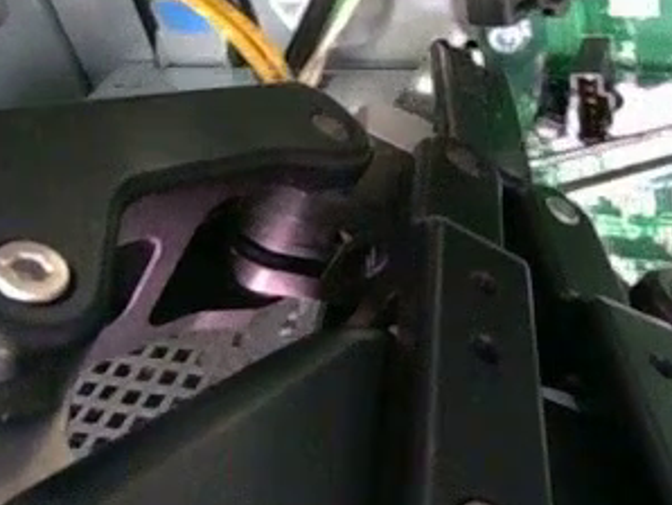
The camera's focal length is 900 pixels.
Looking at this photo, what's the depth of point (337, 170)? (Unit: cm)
10.9 cm
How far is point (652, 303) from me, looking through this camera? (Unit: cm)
11.7 cm
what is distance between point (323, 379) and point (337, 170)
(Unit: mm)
35 mm
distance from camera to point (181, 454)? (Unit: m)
0.068 m
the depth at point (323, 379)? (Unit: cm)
8.0 cm
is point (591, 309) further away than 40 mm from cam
yep
